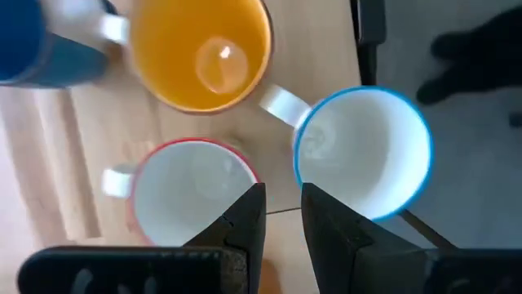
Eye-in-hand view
[request] How far am I from the orange mug @ (200, 49), measured at the fingertips (centimeters)? Number only.
[reply] 18.7
